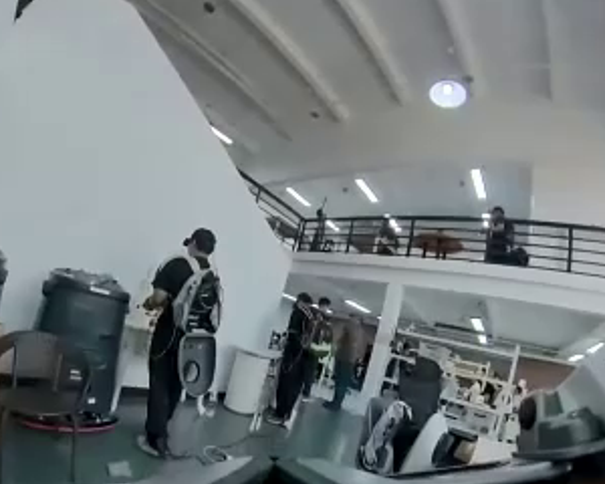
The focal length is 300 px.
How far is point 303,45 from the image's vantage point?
5505mm

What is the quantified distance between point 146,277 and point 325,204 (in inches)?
280.70

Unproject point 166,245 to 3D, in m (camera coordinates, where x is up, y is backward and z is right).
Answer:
(0.006, -2.687, -1.256)

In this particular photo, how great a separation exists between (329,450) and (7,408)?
9.174 feet

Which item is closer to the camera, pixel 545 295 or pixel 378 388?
pixel 545 295

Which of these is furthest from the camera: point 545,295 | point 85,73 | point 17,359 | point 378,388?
point 378,388

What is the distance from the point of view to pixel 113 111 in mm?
2281

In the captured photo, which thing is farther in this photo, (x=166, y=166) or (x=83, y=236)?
(x=166, y=166)

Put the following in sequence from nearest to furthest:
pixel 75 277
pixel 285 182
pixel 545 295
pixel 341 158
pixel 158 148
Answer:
pixel 75 277
pixel 158 148
pixel 545 295
pixel 341 158
pixel 285 182

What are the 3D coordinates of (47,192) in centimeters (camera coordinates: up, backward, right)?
(46.6, -185.9, -185.7)

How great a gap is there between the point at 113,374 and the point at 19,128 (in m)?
1.935

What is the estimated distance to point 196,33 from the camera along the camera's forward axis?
17.542 feet

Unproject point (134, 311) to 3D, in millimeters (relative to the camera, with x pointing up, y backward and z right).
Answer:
(-552, -2315, -1438)

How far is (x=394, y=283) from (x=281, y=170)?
422.2 centimetres

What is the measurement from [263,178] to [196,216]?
527.2 centimetres

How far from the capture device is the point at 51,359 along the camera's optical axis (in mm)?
1219

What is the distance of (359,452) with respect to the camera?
4.589 feet

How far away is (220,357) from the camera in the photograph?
10.537 feet

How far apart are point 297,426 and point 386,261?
122.42 inches

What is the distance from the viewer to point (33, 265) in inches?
68.92

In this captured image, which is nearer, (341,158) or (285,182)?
(341,158)

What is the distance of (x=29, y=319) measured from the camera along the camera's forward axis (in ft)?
5.526

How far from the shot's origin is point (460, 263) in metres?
4.467
